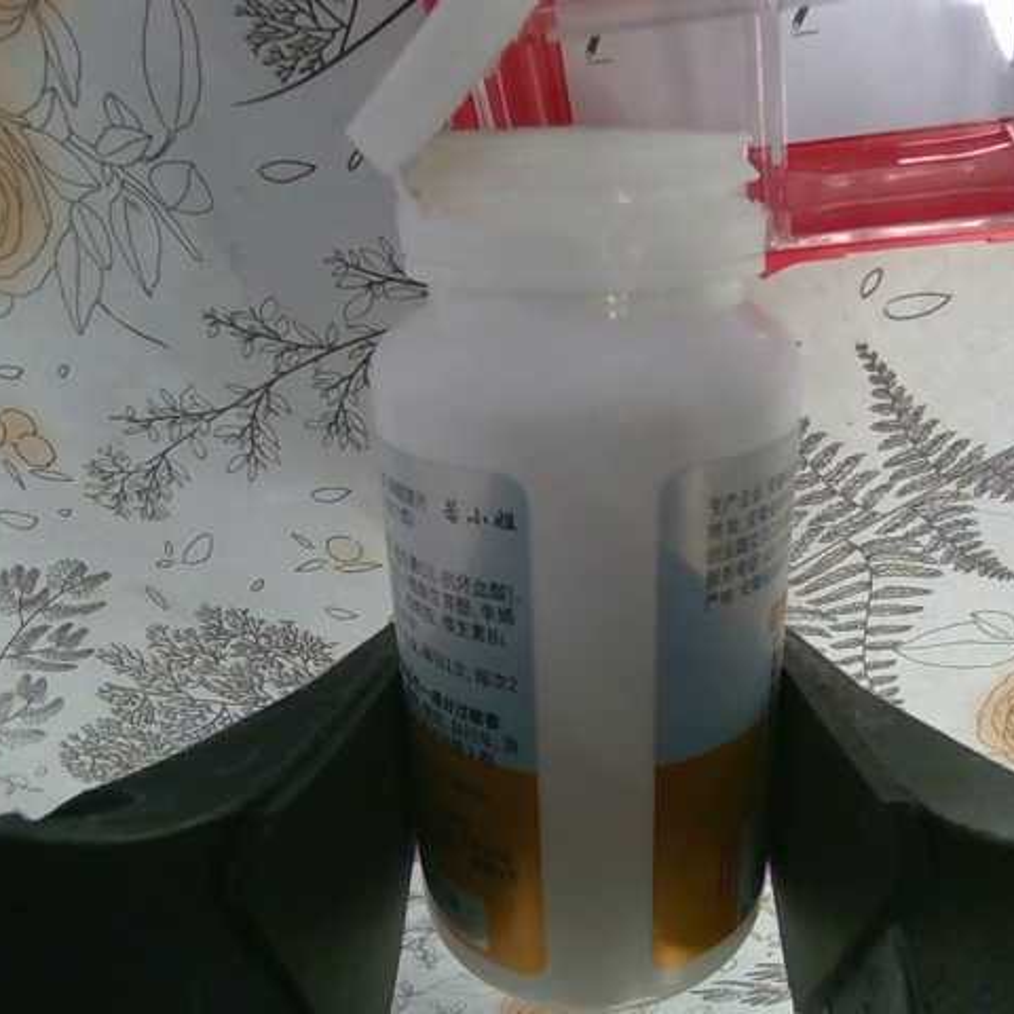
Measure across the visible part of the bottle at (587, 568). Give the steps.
Real size ≈ 4.5 cm
Edges: (389, 568), (786, 568)
Size in pixels = 786 − 389 = 397 px
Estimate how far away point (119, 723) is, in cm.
23.3
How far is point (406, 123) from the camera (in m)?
0.084
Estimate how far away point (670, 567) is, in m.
0.092
